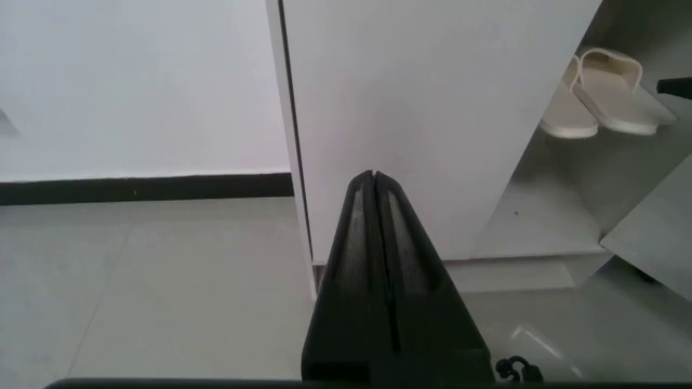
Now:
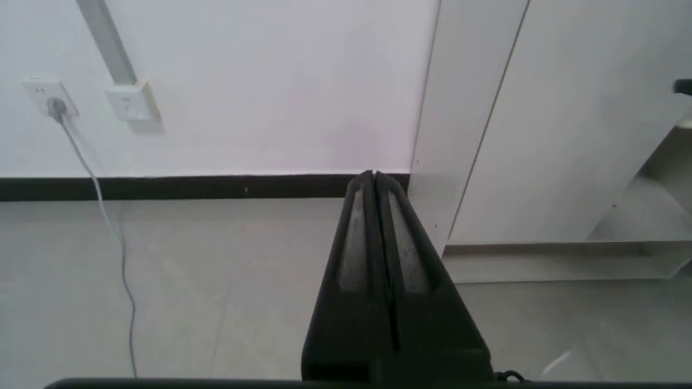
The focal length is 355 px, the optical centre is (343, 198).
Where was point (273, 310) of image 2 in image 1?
[138, 332]
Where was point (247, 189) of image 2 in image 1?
[133, 193]
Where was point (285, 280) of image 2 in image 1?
[160, 296]
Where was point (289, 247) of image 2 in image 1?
[172, 259]
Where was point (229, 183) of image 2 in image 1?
[112, 186]
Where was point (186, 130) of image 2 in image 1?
[43, 131]
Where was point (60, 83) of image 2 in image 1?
out of view
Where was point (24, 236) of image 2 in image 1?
out of view
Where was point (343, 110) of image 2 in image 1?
[214, 105]
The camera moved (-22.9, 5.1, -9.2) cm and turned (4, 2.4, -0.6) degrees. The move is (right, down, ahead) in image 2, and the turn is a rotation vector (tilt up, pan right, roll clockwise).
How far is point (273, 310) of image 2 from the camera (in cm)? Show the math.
Same point in image 1: (138, 332)
Lens distortion: small
Without the rotation = (138, 332) rotated by (-4, -2.4, 0.6) degrees = (109, 363)
Shift in x = 109 - 273 = -164 px
Pixels from centre = 109 - 343 = -234 px
Depth = (focal length * move right - pixels from centre * move ahead) / shift = (355 * (-22.9) - (-234) * (-9.2)) / (-164) = (-8129.5 - 2152.8) / (-164) = -10282.3 / (-164) = 62.7 cm
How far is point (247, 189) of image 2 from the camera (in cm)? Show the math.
Same point in image 1: (133, 193)
Lens distortion: small
Without the rotation = (133, 193) rotated by (-4, -2.4, 0.6) degrees = (112, 216)
Shift in x = 112 - 247 = -135 px
Pixels from centre = 112 - 343 = -231 px
Depth = (focal length * move right - pixels from centre * move ahead) / shift = (355 * (-22.9) - (-231) * (-9.2)) / (-135) = (-8129.5 - 2125.2) / (-135) = -10254.7 / (-135) = 76.0 cm
